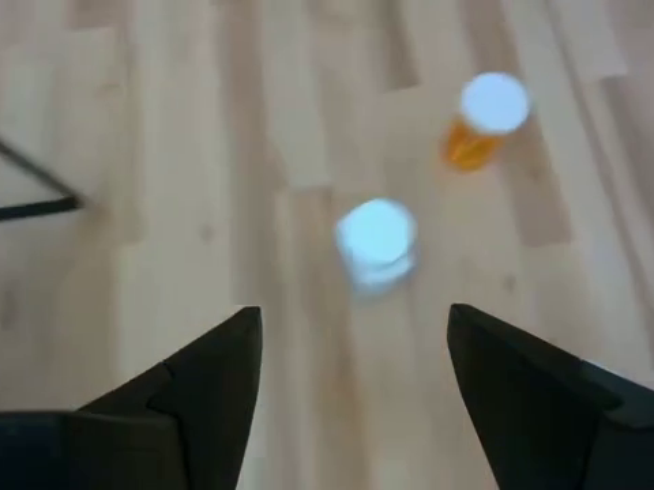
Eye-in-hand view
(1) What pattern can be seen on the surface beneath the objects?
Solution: wood grain in strips
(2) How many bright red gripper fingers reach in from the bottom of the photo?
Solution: None are red; the two gripper fingers at the bottom are black.
(3) i need the depth for the bottle @ (x=376, y=244)
Use millimeters.
Solution: approx. 254 mm
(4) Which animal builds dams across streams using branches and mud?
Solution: Beavers build dams across streams using branches and mud.
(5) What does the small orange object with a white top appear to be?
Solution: a pill bottle
